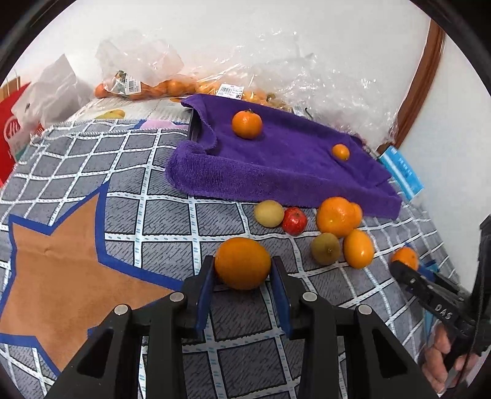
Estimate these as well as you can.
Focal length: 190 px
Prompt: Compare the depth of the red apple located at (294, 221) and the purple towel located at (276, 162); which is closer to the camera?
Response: the red apple

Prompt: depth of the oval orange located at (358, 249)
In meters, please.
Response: ~0.148 m

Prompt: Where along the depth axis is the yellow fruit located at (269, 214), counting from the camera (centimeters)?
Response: ~15.3 cm

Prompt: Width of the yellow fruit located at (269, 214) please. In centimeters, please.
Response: ~2.6 cm

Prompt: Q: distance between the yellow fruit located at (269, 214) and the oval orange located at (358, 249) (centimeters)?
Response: ~9.1 cm

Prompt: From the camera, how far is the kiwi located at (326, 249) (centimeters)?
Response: ~14.1 cm

